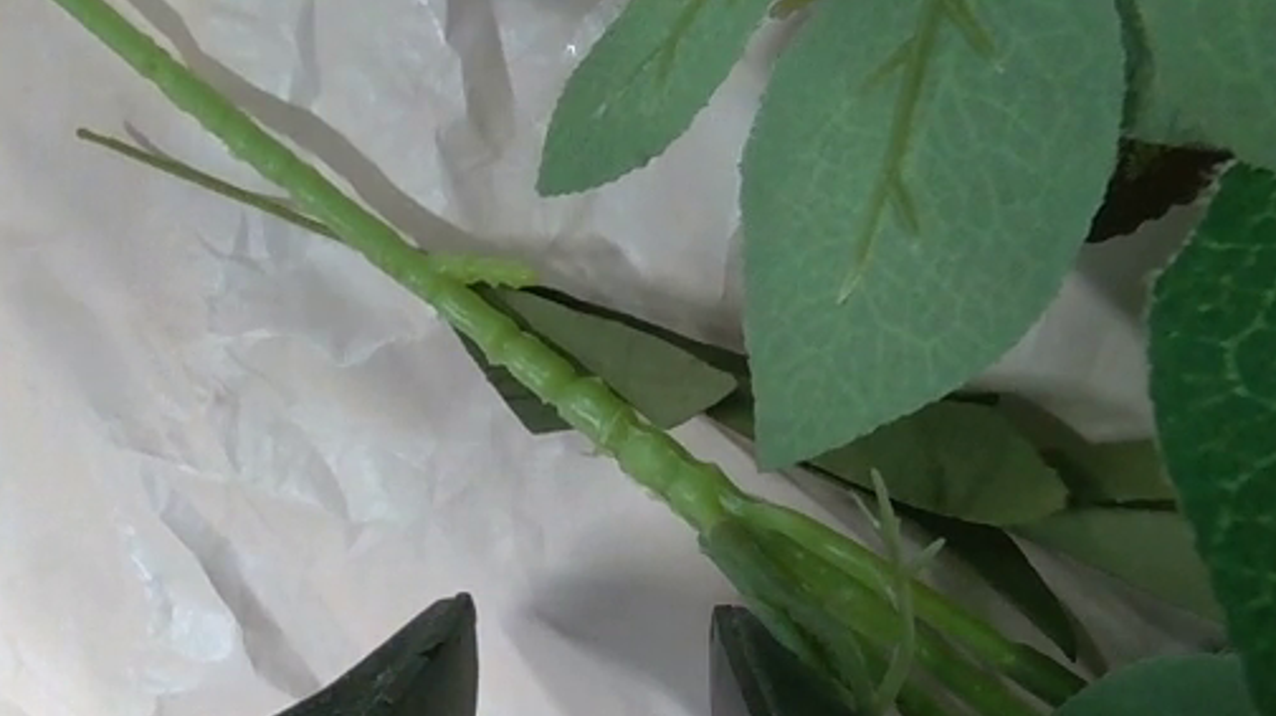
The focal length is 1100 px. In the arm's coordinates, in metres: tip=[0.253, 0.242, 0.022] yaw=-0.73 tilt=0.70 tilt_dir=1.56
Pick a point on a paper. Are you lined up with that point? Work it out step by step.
Paper: at (24, 456)
Where the gripper would land if lowered straight down: (618, 601)
Error right in the picture: about -0.119 m
Error up in the picture: about 0.004 m
Picture right, in the arm's axes = (cos(yaw), sin(yaw)) = (cos(-0.73), sin(-0.73)) = (0.745, -0.667)
Picture up, in the arm's axes = (-sin(yaw), cos(yaw)) = (0.667, 0.745)
Move = error right * picture right + error up * picture up = -0.119 * (0.745, -0.667) + 0.004 * (0.667, 0.745) = (-0.086, 0.082) m
New position = tip + move = (0.253, 0.242) + (-0.086, 0.082) = (0.167, 0.324) m
Length of the move = sqrt((-0.086)^2 + 0.082^2) = 0.119 m
Lined up (within 0.02 m)? 0.119 >= 0.02, so no
